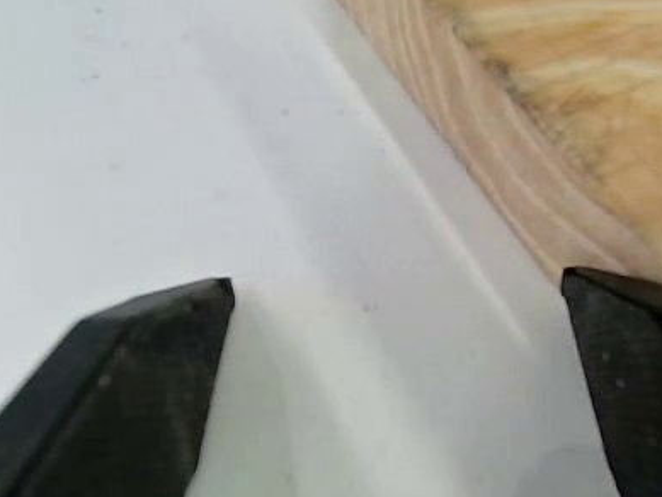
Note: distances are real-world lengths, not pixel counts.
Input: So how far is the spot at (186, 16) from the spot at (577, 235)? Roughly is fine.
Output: 5 in
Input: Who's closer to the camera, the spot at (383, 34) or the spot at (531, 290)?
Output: The spot at (531, 290)
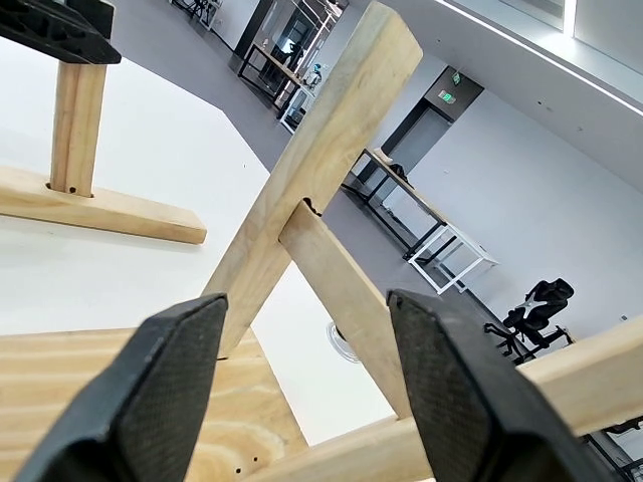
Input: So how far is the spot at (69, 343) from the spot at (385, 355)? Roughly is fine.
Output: 7 in
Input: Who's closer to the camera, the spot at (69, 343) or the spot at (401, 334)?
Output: The spot at (401, 334)
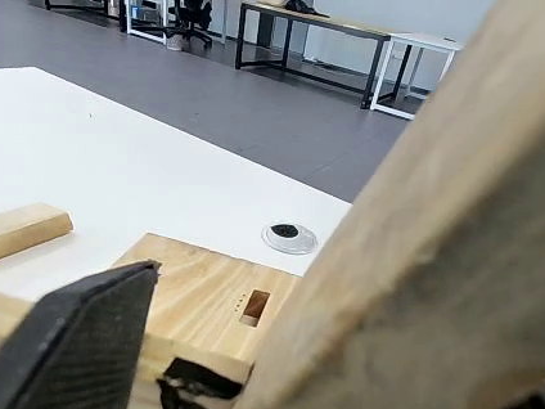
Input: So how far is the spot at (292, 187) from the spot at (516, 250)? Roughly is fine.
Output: 16 in
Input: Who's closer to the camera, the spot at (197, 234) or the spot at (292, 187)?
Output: The spot at (197, 234)
